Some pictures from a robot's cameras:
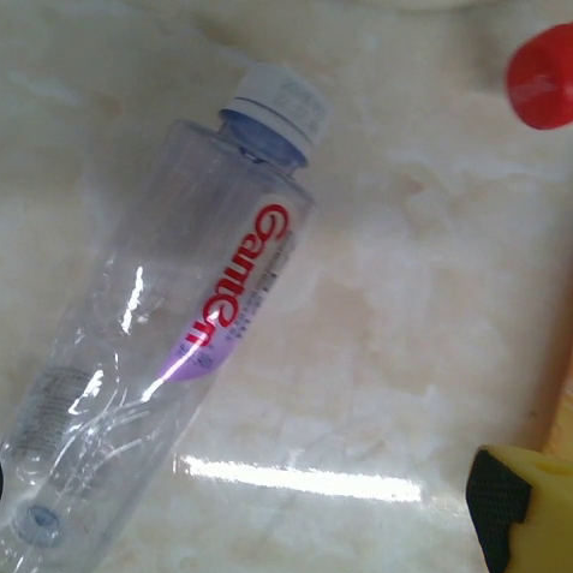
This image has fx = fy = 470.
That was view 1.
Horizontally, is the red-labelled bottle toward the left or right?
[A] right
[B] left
A
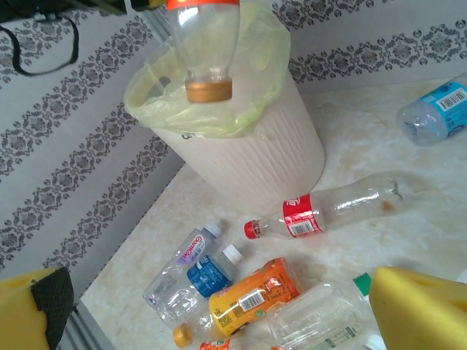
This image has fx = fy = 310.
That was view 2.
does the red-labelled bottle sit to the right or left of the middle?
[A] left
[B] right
B
